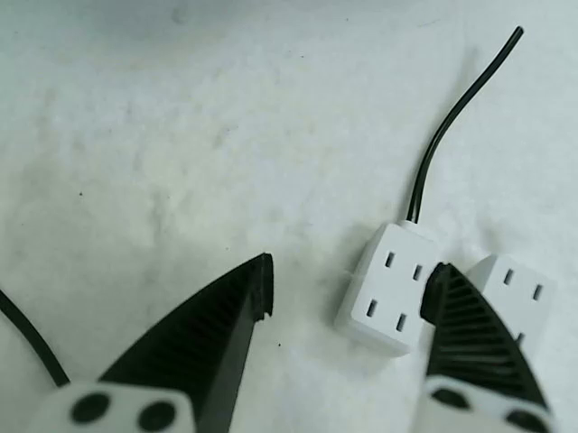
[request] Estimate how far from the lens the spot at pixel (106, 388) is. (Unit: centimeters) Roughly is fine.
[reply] 8 centimeters from the camera.
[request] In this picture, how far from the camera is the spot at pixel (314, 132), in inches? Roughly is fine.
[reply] That's 8 inches.
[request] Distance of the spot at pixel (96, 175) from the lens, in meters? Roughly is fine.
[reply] Roughly 0.20 meters from the viewpoint.
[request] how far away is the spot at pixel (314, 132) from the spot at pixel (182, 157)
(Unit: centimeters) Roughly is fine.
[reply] Somewhere around 7 centimeters.
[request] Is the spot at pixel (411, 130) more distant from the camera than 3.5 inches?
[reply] Yes
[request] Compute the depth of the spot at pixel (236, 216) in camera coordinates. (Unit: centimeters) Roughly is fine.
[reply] Close to 19 centimeters.
